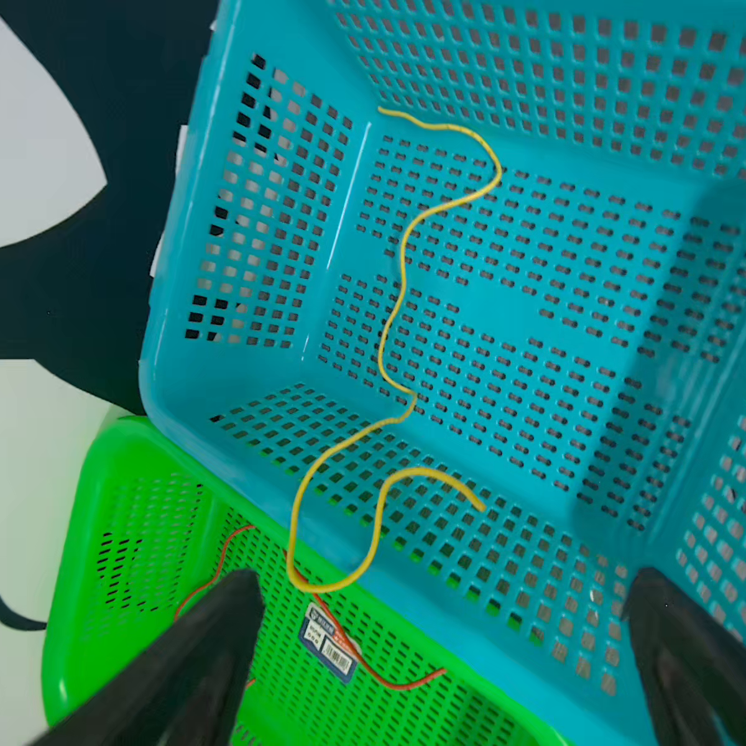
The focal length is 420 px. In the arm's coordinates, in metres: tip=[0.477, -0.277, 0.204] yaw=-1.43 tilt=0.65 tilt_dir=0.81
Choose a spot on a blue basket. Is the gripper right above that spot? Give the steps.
Blue basket: at (704, 348)
Where the gripper would land: (558, 454)
Offset right in the picture ≈ 0.077 m
Offset up in the picture ≈ 0.059 m
Picture right, in the arm's axes = (cos(yaw), sin(yaw)) = (cos(-1.43), sin(-1.43)) = (0.140, -0.990)
Picture up, in the arm's axes = (-sin(yaw), cos(yaw)) = (0.990, 0.140)
Move = offset right * picture right + offset up * picture up = 0.077 * (0.140, -0.990) + 0.059 * (0.990, 0.140) = (0.069, -0.068) m
New position = tip + move = (0.477, -0.277) + (0.069, -0.068) = (0.546, -0.345) m
Distance to move = sqrt(0.069^2 + (-0.068)^2) = 0.097 m
Lined up (within 0.02 m)? 0.097 >= 0.02, so no
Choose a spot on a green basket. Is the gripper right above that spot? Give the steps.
Green basket: at (157, 514)
Where the gripper would land: (558, 454)
Offset right in the picture ≈ -0.305 m
Offset up in the picture ≈ -0.059 m
Picture right, in the arm's axes = (cos(yaw), sin(yaw)) = (cos(-1.43), sin(-1.43)) = (0.140, -0.990)
Picture up, in the arm's axes = (-sin(yaw), cos(yaw)) = (0.990, 0.140)
Move = offset right * picture right + offset up * picture up = -0.305 * (0.140, -0.990) + (-0.059) * (0.990, 0.140) = (-0.101, 0.294) m
New position = tip + move = (0.477, -0.277) + (-0.101, 0.294) = (0.376, 0.017) m
Distance to move = sqrt((-0.101)^2 + 0.294^2) = 0.311 m
Lined up (within 0.02 m)? 0.311 >= 0.02, so no
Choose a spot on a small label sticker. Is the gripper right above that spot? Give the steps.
Small label sticker: at (322, 638)
Where the gripper would land: (558, 454)
Offset right in the picture ≈ -0.177 m
Offset up in the picture ≈ -0.146 m
Picture right, in the arm's axes = (cos(yaw), sin(yaw)) = (cos(-1.43), sin(-1.43)) = (0.140, -0.990)
Picture up, in the arm's axes = (-sin(yaw), cos(yaw)) = (0.990, 0.140)
Move = offset right * picture right + offset up * picture up = -0.177 * (0.140, -0.990) + (-0.146) * (0.990, 0.140) = (-0.169, 0.155) m
New position = tip + move = (0.477, -0.277) + (-0.169, 0.155) = (0.308, -0.122) m
Distance to move = sqrt((-0.169)^2 + 0.155^2) = 0.229 m
Lined up (within 0.02 m)? 0.229 >= 0.02, so no
